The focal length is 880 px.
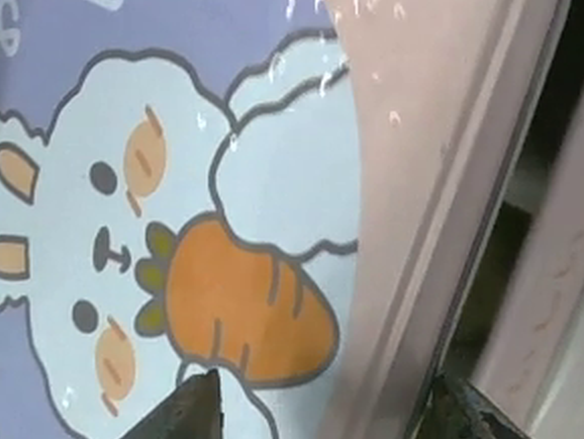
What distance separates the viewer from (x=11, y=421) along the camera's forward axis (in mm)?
215

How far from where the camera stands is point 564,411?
0.662ft

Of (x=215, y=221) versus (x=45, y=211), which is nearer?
(x=215, y=221)

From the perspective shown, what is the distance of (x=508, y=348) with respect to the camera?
0.166 meters

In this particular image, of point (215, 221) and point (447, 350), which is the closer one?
point (447, 350)

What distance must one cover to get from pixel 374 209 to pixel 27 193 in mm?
102

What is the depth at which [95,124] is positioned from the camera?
19.3 cm

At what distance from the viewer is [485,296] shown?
0.500ft

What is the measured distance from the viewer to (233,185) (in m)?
0.166

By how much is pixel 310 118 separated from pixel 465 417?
6.1cm

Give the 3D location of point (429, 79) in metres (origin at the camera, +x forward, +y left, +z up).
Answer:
(0.137, -0.021, 0.021)

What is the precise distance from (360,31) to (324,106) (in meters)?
0.014

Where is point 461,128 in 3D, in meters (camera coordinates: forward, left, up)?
(0.134, -0.026, 0.014)

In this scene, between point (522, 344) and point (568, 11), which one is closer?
point (568, 11)

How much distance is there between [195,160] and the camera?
17.3 cm

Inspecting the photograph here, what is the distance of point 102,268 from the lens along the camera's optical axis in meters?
0.192

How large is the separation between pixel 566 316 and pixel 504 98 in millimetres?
76

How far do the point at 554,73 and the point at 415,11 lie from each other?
0.082ft

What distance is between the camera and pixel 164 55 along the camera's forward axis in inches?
7.02

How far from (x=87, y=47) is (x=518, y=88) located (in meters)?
0.101

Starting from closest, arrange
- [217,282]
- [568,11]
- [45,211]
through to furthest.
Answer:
[568,11], [217,282], [45,211]

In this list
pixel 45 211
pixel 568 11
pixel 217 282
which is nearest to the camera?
pixel 568 11

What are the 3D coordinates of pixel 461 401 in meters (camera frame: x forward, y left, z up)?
(0.122, -0.024, -0.026)
